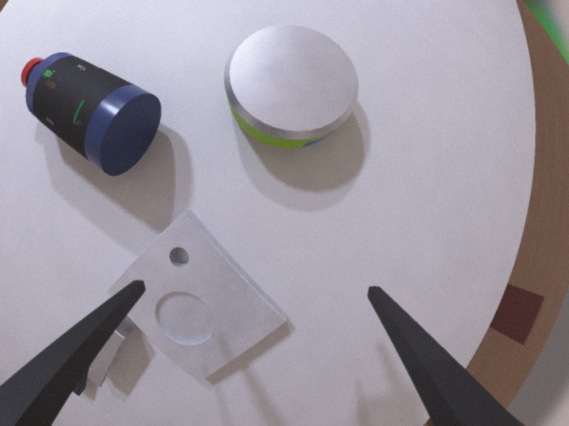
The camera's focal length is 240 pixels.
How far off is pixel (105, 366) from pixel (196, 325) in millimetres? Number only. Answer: 97
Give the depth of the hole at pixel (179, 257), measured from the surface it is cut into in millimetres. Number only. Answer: 13
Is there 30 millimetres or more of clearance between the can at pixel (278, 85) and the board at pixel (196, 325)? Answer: yes
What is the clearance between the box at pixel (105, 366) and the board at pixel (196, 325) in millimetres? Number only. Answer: 10
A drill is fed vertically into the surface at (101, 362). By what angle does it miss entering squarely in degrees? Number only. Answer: 0
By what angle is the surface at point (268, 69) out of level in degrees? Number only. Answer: 0
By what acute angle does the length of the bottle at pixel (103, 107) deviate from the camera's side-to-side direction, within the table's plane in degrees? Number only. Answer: 31
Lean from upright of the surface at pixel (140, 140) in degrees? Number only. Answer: 0
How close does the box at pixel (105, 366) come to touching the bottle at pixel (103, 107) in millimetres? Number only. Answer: 107
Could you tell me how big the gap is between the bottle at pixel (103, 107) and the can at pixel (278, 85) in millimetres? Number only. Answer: 43
